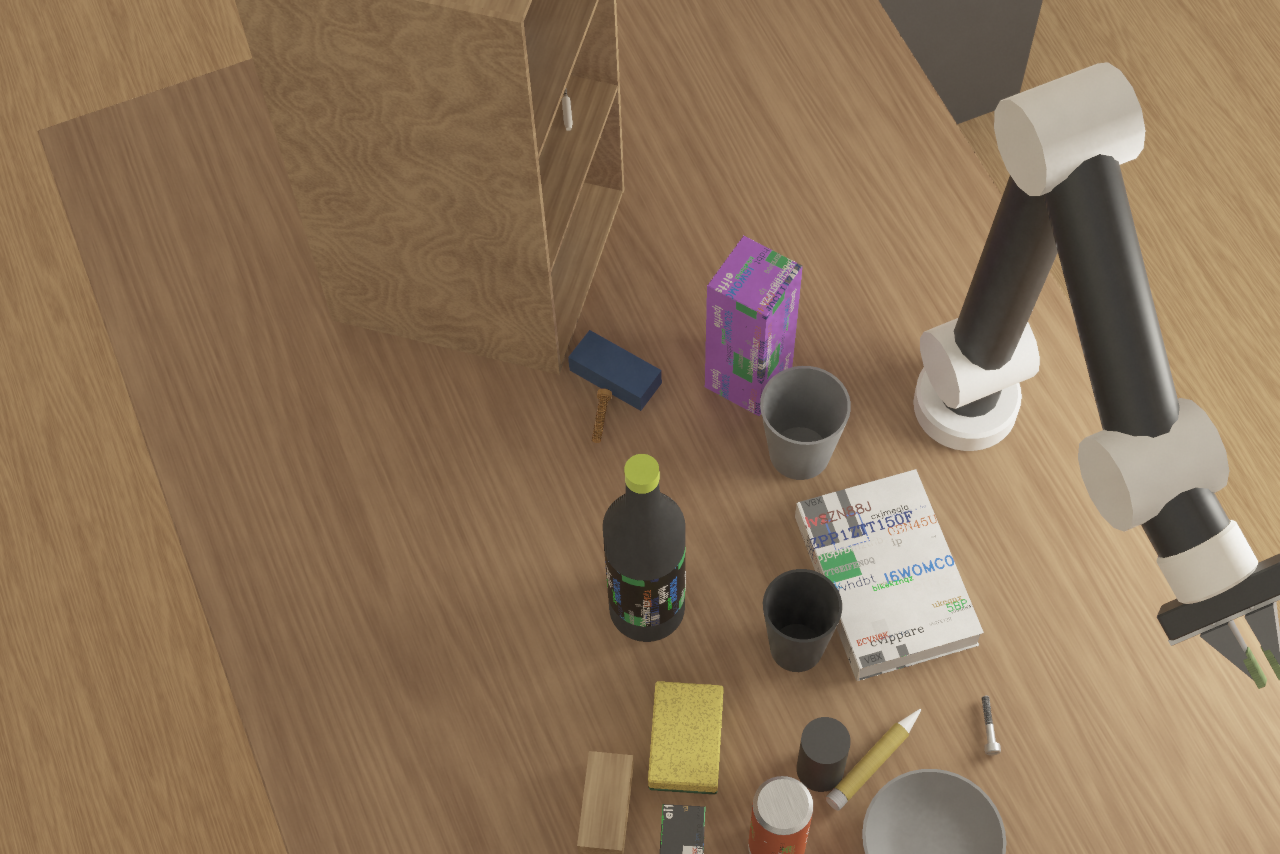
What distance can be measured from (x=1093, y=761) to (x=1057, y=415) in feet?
1.24

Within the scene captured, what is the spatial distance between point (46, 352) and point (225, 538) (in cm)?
104.2

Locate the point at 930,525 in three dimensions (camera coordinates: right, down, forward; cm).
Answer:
(29.0, 9.8, 192.2)

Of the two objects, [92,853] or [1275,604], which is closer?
[1275,604]

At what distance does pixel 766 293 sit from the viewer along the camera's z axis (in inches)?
73.16

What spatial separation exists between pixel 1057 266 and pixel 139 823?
154.6cm

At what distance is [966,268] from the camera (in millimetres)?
2106

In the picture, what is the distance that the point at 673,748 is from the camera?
1824 mm

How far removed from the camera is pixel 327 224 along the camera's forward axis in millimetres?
1914

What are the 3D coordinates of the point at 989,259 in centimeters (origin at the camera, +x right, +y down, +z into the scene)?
(31.3, -15.0, 172.7)

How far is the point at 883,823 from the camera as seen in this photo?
5.916 feet

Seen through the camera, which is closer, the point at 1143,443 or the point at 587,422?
the point at 1143,443

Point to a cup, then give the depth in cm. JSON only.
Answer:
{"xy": [800, 617], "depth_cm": 189.5}

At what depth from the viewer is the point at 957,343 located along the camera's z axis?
1.88 metres

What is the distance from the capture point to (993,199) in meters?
2.15

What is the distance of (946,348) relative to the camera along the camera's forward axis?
1885 mm

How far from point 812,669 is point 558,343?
1.407 ft

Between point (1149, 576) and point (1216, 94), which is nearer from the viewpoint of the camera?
point (1149, 576)

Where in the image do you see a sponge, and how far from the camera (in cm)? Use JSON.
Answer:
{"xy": [686, 738], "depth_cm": 182.9}
